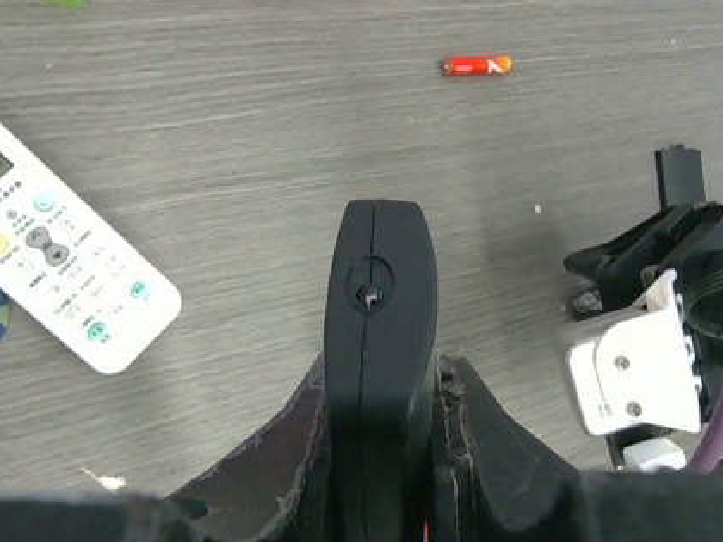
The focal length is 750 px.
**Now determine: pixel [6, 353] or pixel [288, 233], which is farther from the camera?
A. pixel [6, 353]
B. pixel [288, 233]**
B

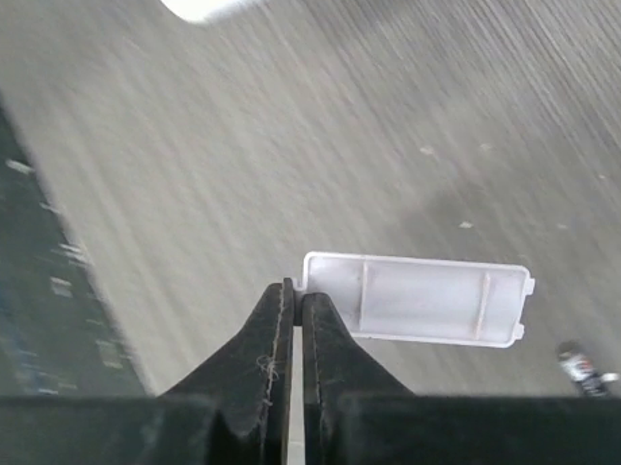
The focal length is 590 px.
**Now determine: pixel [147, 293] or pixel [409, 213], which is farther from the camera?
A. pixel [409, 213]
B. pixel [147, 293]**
B

